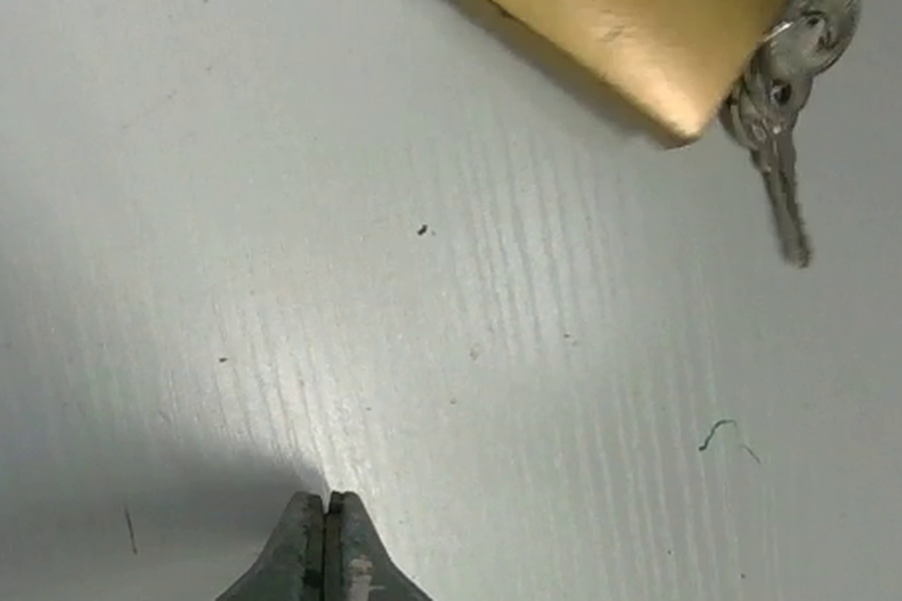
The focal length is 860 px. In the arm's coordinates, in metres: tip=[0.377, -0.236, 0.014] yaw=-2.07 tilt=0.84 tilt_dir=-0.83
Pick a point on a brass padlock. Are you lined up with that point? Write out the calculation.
Brass padlock: at (638, 2)
Where the gripper would land if lowered vertically: (317, 504)
Offset right in the image: about 0.049 m
Offset up in the image: about 0.085 m
Image right, in the arm's axes = (cos(yaw), sin(yaw)) = (cos(-2.07), sin(-2.07)) = (-0.479, -0.878)
Image up, in the arm's axes = (-sin(yaw), cos(yaw)) = (0.878, -0.479)
Move = offset right * image right + offset up * image up = 0.049 * (-0.479, -0.878) + 0.085 * (0.878, -0.479) = (0.051, -0.084) m
Target = tip + move = (0.377, -0.236) + (0.051, -0.084) = (0.428, -0.320) m
Length of the move = sqrt(0.051^2 + (-0.084)^2) = 0.098 m
Lined up (within 0.02 m)? 0.098 >= 0.02, so no
